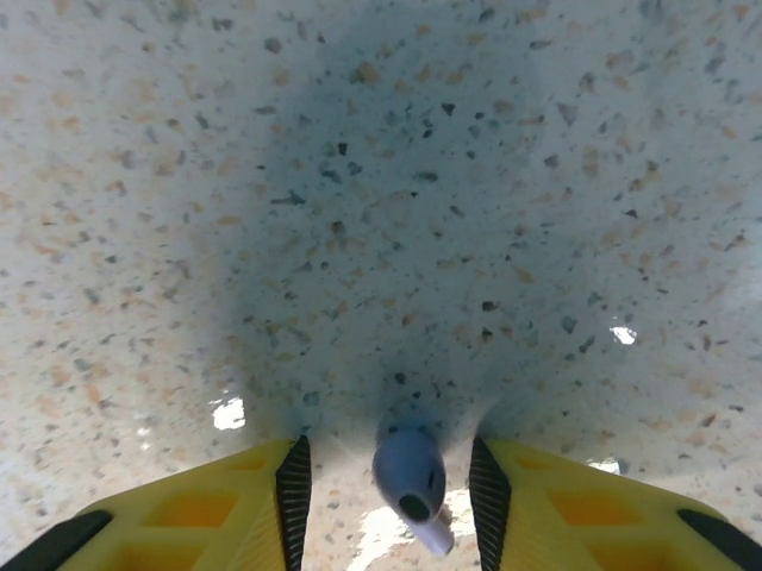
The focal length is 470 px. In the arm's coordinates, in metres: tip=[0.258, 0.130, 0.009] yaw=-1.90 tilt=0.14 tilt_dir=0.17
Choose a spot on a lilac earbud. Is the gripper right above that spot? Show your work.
Lilac earbud: at (408, 470)
Spot straight below the gripper: (389, 463)
Error right in the image ≈ 0.004 m
Error up in the image ≈ 0.004 m
Image right, in the arm's axes = (cos(yaw), sin(yaw)) = (cos(-1.90), sin(-1.90)) = (-0.323, -0.946)
Image up, in the arm's axes = (-sin(yaw), cos(yaw)) = (0.946, -0.323)
Move = error right × image right + error up × image up = 0.004 × (-0.323, -0.946) + 0.004 × (0.946, -0.323) = (0.002, -0.005) m
Goal = tip + move = (0.258, 0.130) + (0.002, -0.005) = (0.260, 0.125) m
Distance to move = √(0.002² + (-0.005)²) = 0.005 m
Lined up (within 0.02 m)? 0.005 < 0.02, so yes
